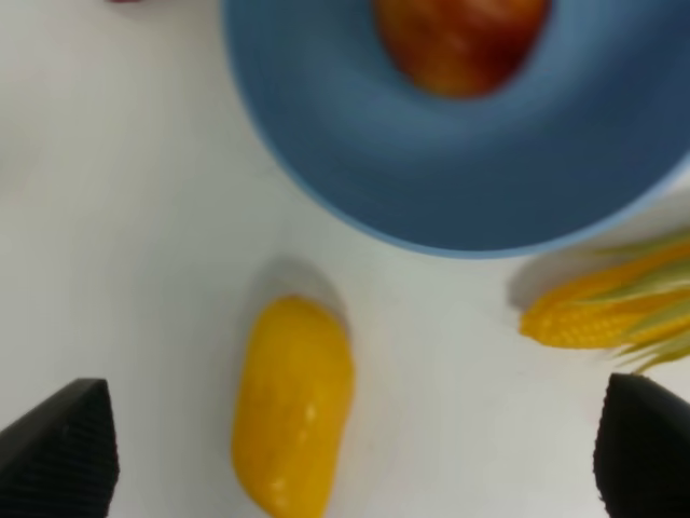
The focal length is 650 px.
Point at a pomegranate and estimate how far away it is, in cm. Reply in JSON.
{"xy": [458, 44], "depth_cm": 27.2}
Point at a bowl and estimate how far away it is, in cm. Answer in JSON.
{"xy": [431, 174], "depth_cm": 32.3}
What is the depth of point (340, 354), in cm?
31.6
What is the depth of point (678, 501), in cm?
9.7
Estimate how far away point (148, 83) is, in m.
0.384
